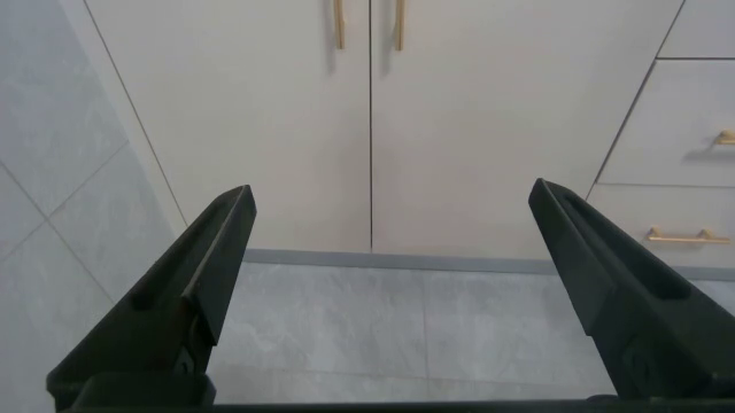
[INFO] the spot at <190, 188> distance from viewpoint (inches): 28.7
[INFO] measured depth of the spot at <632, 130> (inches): 23.2
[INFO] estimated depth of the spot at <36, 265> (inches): 19.7
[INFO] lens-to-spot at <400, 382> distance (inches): 28.7
